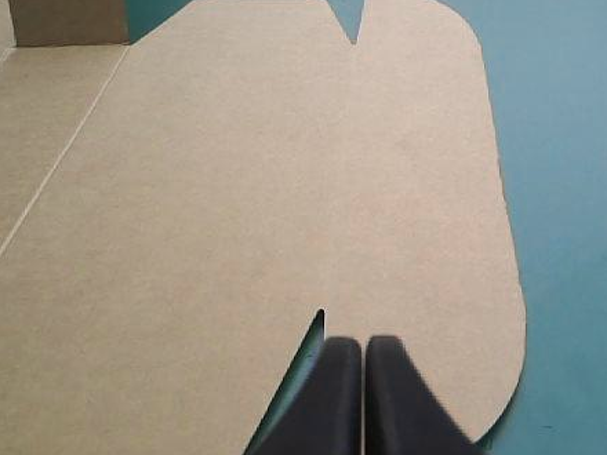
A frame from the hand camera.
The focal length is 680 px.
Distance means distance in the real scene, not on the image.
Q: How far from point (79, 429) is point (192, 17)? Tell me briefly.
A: That's roughly 374 mm.
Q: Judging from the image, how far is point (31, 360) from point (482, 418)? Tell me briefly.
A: About 207 mm.
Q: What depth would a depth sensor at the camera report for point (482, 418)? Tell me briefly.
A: Point (482, 418) sits about 293 mm away.
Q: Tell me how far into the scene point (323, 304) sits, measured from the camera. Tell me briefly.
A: 343 mm, roughly.
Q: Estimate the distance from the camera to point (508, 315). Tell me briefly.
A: Roughly 332 mm from the viewpoint.
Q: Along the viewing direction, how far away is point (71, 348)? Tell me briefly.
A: Looks like 334 mm.
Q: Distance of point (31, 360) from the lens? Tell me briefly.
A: The camera is 330 mm from point (31, 360).
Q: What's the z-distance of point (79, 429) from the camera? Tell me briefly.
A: Maybe 302 mm.
